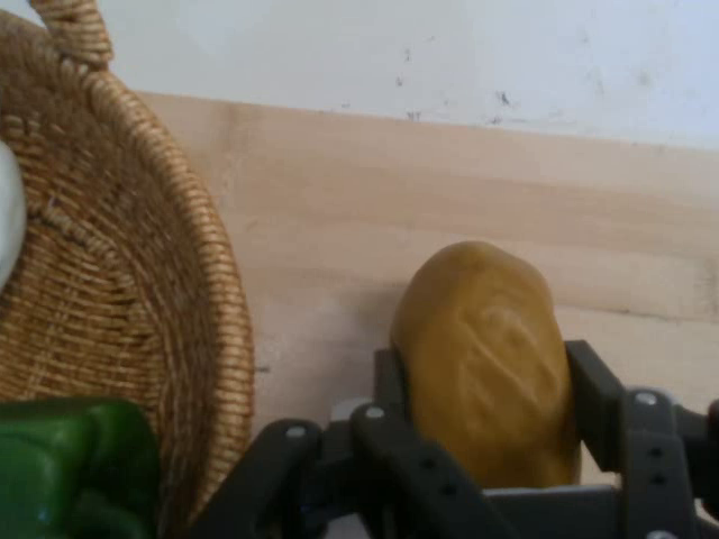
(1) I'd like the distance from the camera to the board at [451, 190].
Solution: Somewhere near 27.7 centimeters.
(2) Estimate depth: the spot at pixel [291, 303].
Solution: About 26.2 centimeters from the camera.
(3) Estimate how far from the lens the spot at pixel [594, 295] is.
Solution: 26.2 centimeters from the camera.
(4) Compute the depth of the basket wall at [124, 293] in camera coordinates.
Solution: Somewhere near 25.6 centimeters.
